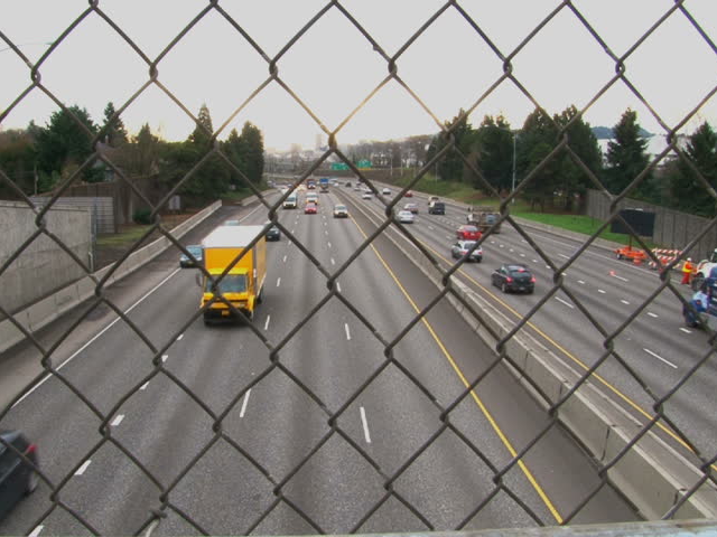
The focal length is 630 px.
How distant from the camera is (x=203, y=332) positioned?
728 inches

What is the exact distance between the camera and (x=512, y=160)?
3.08 m

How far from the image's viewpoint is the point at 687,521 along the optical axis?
136 centimetres

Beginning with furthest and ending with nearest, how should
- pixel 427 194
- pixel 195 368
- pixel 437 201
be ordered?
pixel 427 194 → pixel 437 201 → pixel 195 368

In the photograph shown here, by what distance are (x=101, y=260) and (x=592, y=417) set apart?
46.0 feet

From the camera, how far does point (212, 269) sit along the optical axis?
1529 cm

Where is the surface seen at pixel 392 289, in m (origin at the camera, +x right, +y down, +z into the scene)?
(1.27, 0.77, 23.60)

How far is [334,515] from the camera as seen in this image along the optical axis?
8699 mm

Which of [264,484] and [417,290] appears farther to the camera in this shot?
[417,290]

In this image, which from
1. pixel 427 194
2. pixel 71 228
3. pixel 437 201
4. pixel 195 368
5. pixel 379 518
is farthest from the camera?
pixel 427 194

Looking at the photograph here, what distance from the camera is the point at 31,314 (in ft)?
37.2

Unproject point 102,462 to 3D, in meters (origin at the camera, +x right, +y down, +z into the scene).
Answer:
(-4.18, 3.17, 10.23)

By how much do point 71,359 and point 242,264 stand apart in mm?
5229

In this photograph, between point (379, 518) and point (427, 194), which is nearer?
point (379, 518)

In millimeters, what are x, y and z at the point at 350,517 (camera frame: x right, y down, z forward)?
(-116, 3399, 8601)

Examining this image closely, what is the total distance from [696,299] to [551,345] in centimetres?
487

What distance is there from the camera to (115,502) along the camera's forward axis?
29.2ft

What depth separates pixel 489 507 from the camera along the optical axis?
29.5ft

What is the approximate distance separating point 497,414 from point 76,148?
8552 millimetres

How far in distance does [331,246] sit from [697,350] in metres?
17.8

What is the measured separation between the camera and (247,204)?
39.6m

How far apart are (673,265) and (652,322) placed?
1984 centimetres

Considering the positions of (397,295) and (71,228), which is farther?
(397,295)
